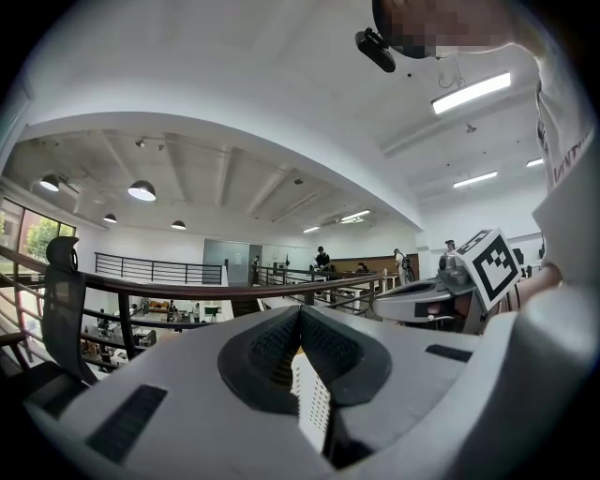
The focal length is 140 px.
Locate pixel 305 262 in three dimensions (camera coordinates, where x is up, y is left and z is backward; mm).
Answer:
(-1213, -320, -6713)

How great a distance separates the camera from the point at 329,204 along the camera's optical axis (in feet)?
17.174

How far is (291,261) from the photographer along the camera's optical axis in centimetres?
642.1

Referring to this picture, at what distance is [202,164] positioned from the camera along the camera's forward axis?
3.179 meters

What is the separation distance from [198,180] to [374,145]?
4937 millimetres

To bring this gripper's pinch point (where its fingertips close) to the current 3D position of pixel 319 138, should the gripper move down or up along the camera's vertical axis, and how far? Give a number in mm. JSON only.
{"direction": "up", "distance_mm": 1205}

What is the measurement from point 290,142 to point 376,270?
5.260 metres

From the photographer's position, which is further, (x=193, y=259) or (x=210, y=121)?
(x=193, y=259)

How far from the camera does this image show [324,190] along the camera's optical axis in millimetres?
4279

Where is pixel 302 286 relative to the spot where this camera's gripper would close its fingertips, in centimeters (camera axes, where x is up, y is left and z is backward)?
(-32.7, -2.2, -93.7)

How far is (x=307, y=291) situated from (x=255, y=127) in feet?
4.574

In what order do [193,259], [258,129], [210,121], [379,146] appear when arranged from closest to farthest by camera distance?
[210,121] → [258,129] → [379,146] → [193,259]

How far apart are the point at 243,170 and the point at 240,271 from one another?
13.974ft

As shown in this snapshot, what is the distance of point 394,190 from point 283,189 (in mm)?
3119

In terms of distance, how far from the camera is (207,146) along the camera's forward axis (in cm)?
262.4

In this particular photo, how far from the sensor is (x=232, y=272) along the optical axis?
18.975 ft

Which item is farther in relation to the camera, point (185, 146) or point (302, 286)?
point (185, 146)

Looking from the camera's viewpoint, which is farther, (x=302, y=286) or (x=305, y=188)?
(x=305, y=188)

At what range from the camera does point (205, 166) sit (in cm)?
326.0

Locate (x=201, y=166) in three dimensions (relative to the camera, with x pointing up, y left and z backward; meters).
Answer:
(1.948, 2.686, -3.223)

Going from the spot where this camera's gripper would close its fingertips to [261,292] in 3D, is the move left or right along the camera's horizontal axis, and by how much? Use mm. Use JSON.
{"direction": "left", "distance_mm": 246}

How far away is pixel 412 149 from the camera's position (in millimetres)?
2241

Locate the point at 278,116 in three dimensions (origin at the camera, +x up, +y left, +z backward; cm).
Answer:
(121.0, 19.6, -116.6)

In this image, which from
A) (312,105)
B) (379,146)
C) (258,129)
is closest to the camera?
(258,129)

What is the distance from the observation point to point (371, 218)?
214.69 inches

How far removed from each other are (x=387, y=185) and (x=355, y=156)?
1036 mm

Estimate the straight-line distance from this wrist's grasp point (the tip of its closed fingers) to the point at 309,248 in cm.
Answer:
692.7
